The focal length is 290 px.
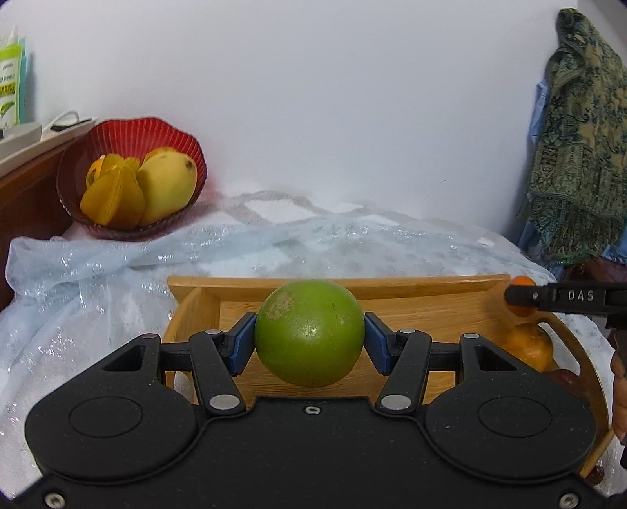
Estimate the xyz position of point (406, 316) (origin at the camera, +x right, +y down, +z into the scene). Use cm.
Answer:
(8.6, 6.4, 25.2)

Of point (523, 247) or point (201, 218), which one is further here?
point (523, 247)

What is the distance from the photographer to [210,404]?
0.191 feet

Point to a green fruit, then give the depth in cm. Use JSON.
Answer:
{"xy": [309, 333], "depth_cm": 11.8}

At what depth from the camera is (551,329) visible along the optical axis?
9.28 inches

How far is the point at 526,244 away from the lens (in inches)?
23.65

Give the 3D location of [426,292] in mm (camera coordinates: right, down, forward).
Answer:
(117, 47, 280)

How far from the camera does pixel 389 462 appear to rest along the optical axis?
1.65 inches

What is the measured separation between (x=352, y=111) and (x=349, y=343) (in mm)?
455

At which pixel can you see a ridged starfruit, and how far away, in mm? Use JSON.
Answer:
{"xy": [114, 195], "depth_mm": 256}

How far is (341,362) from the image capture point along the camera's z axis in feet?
0.394

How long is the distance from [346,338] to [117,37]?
1.900 feet

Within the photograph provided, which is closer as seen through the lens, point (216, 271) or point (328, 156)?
point (216, 271)

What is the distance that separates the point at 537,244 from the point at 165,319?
2.362 ft

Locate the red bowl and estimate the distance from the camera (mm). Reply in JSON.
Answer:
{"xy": [129, 136], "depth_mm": 370}

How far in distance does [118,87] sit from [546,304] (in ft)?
2.122

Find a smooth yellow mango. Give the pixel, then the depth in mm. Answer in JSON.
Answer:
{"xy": [166, 186], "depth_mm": 302}

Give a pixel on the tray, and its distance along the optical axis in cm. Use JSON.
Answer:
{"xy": [391, 283], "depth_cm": 26.6}

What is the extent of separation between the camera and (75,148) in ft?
0.975

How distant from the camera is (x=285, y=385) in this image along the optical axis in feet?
0.578

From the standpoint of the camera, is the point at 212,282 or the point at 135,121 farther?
the point at 135,121

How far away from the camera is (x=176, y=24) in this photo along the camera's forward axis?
1.125 feet
